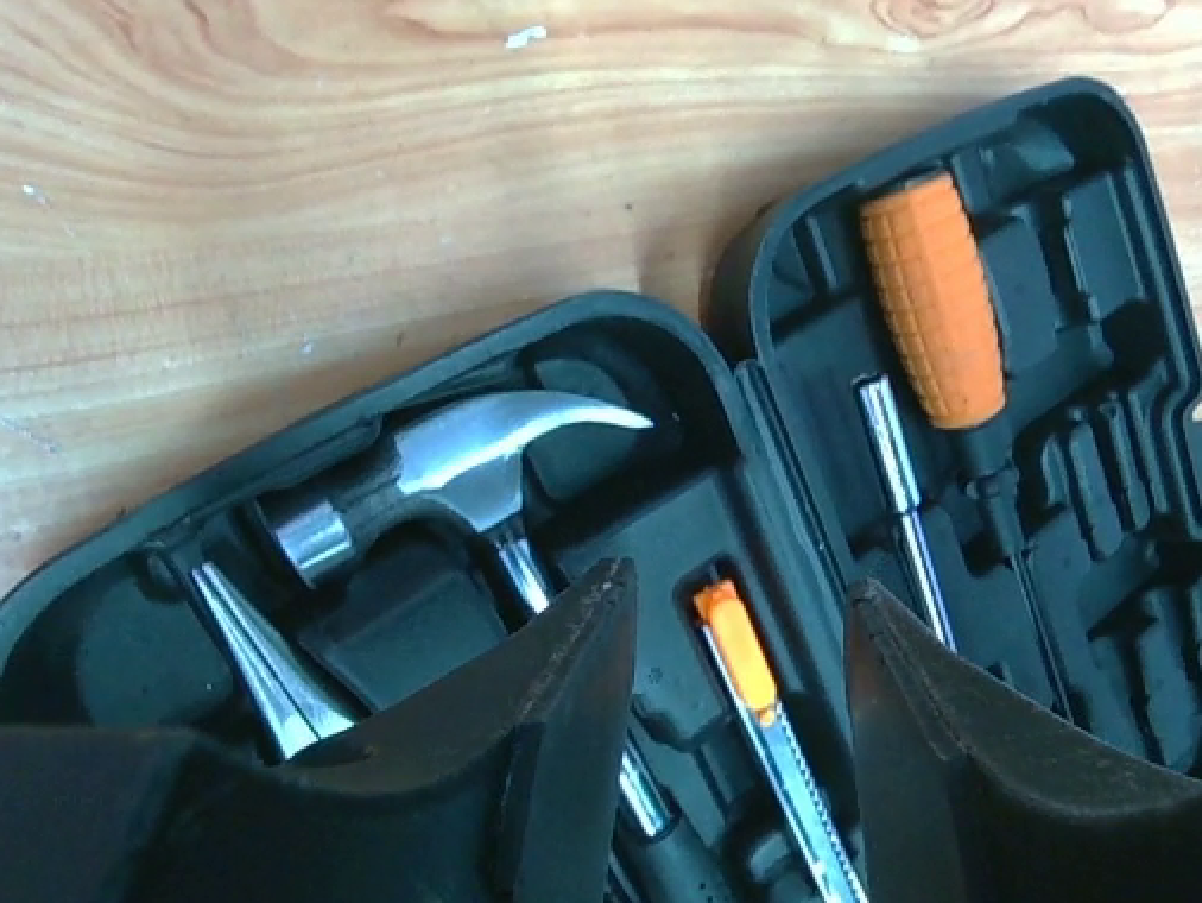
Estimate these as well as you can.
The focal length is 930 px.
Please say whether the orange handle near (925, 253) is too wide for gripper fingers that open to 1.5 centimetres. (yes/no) yes
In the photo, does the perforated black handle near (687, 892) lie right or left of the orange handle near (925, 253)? left
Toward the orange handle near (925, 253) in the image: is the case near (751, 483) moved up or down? up
